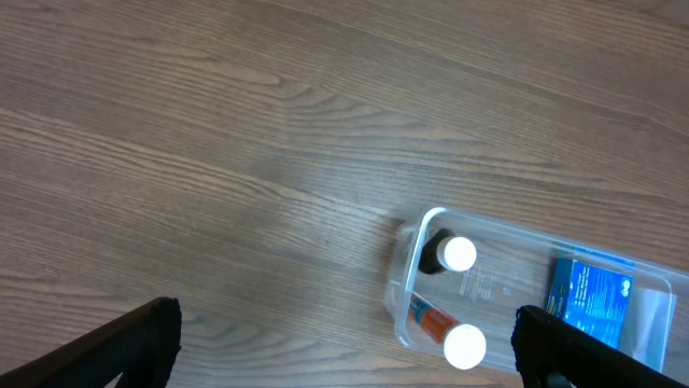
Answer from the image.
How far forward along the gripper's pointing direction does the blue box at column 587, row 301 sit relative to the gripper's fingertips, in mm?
235 millimeters.
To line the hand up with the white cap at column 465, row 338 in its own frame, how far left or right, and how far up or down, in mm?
94 millimeters to the right, 148 millimeters down.
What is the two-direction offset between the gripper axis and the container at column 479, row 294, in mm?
162 millimeters to the right, 223 millimeters down.
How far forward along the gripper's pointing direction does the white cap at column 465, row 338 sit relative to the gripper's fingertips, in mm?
124 millimeters.
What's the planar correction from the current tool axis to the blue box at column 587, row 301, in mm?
279 millimeters to the right, 214 millimeters down.
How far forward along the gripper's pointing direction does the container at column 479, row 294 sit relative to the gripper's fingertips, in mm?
257 millimeters.
